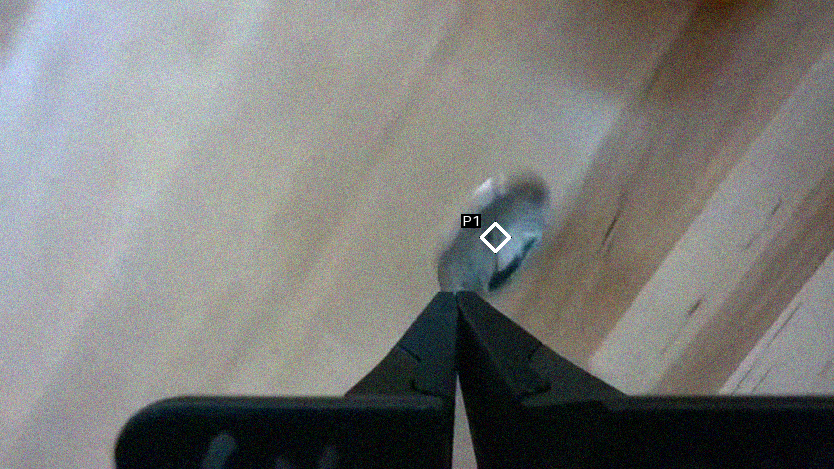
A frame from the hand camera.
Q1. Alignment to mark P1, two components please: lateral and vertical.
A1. Right: 0.018 m; up: 0.002 m.

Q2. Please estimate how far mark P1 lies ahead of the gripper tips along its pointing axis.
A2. 0.053 m.

